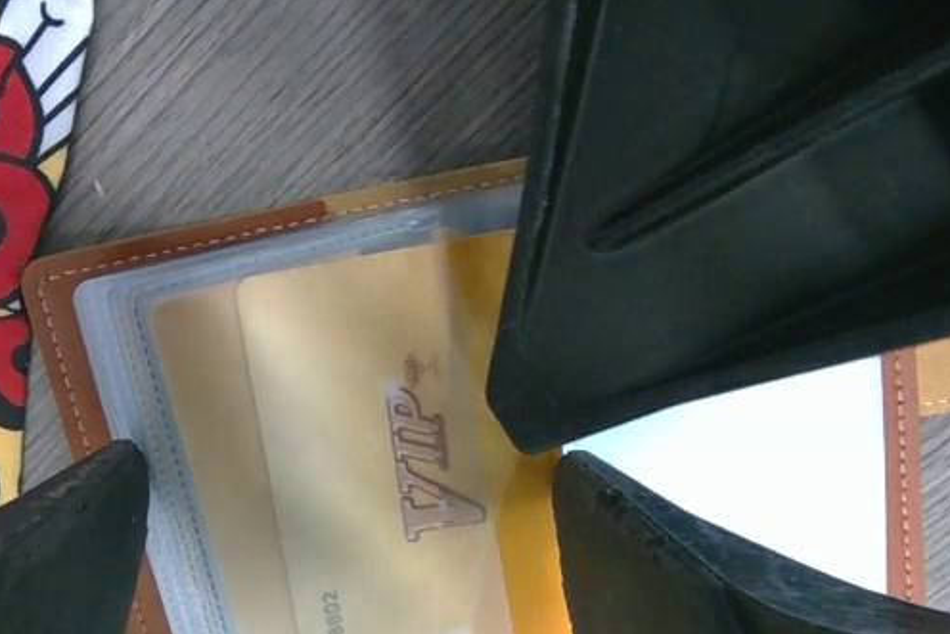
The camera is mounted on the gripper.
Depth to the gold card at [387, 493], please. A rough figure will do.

142 mm

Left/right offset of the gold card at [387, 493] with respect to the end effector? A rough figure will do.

7 mm to the right

